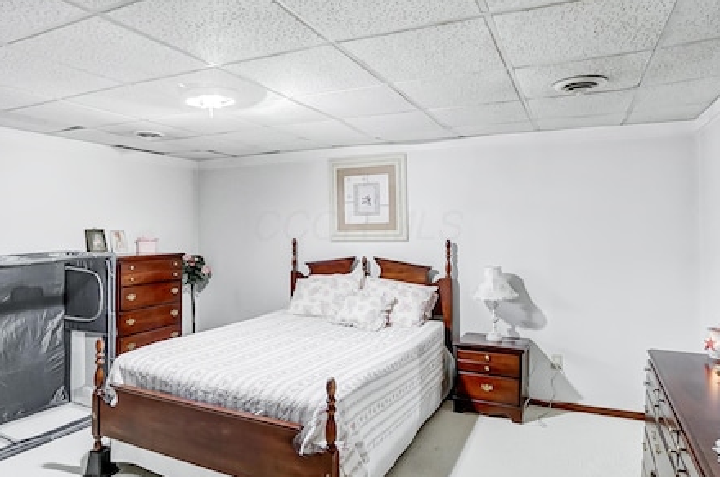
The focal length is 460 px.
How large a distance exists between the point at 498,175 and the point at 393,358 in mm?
2006

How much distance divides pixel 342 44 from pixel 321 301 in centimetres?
278

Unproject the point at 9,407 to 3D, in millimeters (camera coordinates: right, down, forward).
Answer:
(-2757, 1326, 3684)

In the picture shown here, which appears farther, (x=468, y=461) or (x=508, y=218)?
(x=508, y=218)

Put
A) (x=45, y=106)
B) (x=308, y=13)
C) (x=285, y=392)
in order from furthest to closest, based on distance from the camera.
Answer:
(x=45, y=106)
(x=285, y=392)
(x=308, y=13)

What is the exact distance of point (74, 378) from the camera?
161 inches

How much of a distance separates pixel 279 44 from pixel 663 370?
237 centimetres

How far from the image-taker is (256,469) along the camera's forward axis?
237cm

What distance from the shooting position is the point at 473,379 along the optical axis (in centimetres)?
380

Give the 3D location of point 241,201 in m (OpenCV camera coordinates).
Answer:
(-1.37, -0.43, 5.36)

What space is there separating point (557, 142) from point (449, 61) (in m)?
2.08

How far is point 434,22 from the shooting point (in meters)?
1.83

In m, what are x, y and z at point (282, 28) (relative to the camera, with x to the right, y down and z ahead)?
(-0.32, -0.86, 1.87)

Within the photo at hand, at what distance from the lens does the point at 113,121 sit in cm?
347

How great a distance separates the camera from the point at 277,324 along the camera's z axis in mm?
4113

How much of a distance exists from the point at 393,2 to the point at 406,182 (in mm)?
2880

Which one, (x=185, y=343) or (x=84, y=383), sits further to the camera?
(x=84, y=383)

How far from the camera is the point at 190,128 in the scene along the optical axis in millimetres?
3708

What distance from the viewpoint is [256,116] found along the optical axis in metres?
3.34

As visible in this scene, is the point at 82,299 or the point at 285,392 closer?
the point at 285,392

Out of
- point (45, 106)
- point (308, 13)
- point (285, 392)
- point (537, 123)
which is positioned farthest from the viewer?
point (537, 123)

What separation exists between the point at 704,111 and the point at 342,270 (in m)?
3.22

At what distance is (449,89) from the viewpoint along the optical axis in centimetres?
273
